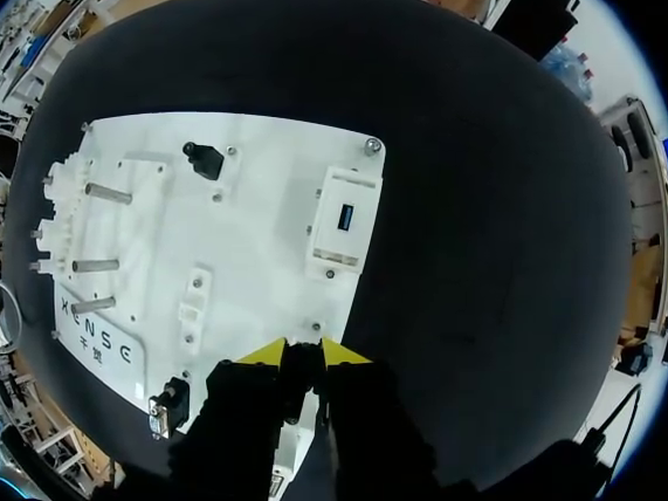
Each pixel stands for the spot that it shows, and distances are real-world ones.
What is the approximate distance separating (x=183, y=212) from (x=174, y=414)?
0.133 metres

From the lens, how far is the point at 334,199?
12.0cm

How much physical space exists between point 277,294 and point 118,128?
209 millimetres

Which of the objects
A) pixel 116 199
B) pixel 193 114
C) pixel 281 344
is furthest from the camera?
pixel 193 114

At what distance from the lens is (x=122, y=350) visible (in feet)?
0.439

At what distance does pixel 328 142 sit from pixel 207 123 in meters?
0.087

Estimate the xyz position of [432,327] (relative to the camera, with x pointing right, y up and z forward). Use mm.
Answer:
(65, -50, 149)

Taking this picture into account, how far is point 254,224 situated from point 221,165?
0.041 m

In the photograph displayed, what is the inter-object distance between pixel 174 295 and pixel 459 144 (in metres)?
0.223

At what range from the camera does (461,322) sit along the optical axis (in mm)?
150

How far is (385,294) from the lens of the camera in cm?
14.9

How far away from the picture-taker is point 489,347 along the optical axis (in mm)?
151

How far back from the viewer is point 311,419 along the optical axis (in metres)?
0.132

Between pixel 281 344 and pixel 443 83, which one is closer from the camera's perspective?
pixel 281 344

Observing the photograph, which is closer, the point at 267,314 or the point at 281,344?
the point at 281,344

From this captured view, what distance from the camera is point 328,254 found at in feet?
0.393

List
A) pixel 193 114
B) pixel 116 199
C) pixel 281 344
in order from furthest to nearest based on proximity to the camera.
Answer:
pixel 193 114
pixel 116 199
pixel 281 344

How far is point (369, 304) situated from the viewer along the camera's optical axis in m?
0.148

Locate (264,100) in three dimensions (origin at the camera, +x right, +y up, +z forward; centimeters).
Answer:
(-4.7, 10.8, 14.8)

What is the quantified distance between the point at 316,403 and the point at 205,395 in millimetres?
80

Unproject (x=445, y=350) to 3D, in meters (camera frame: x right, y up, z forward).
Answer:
(0.078, -0.068, 0.149)

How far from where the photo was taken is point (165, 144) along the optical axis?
0.139 meters

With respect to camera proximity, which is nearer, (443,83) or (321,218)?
(321,218)
